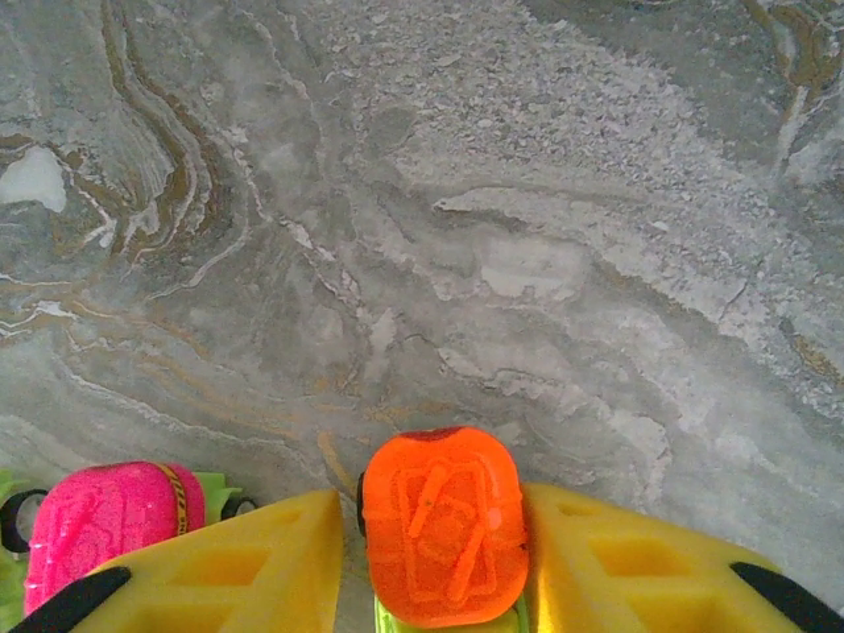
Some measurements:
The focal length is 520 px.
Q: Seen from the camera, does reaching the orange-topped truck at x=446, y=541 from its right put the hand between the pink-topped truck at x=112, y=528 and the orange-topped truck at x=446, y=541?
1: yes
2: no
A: 2
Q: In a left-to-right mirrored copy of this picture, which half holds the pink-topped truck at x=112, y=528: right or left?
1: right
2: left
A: 1
